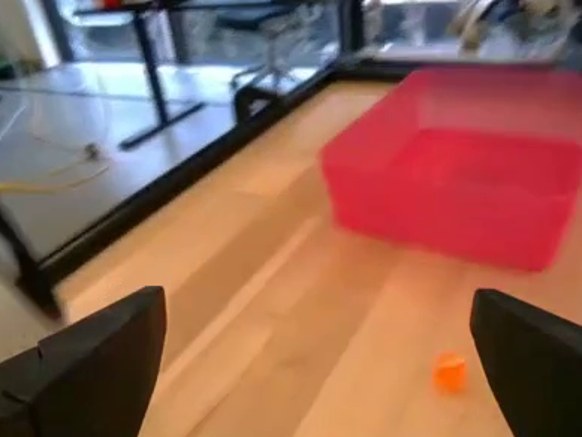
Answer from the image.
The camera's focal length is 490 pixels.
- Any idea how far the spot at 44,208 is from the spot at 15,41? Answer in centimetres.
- Roughly 234.5 cm in a straight line.
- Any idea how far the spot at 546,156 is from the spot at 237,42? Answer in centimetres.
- Roughly 321.0 cm in a straight line.
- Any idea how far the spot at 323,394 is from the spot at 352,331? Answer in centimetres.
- Roughly 4.9 cm in a straight line.
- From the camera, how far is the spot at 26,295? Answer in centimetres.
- 18.0 cm from the camera.
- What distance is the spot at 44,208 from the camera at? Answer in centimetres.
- The camera is 224.8 cm from the spot at 44,208.
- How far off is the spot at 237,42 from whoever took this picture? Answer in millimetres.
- Its depth is about 3383 mm.
